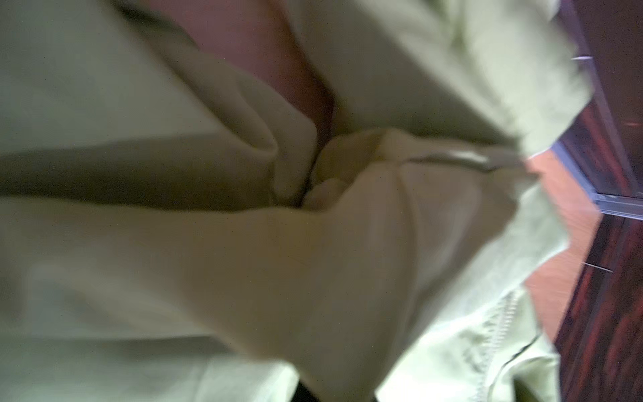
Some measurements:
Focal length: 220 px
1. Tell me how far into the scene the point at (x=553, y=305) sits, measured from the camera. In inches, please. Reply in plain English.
The estimated depth of the point at (x=553, y=305) from the camera is 17.2 in.
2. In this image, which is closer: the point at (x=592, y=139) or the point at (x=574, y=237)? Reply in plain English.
Weighing the point at (x=592, y=139) against the point at (x=574, y=237) for camera distance, the nearer is the point at (x=592, y=139).
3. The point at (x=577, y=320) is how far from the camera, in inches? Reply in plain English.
From the viewpoint of this photo, the point at (x=577, y=320) is 20.0 in away.
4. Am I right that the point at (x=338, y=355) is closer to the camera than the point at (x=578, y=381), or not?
Yes.
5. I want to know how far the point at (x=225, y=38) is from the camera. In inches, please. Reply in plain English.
From the lens, the point at (x=225, y=38) is about 3.7 in away.
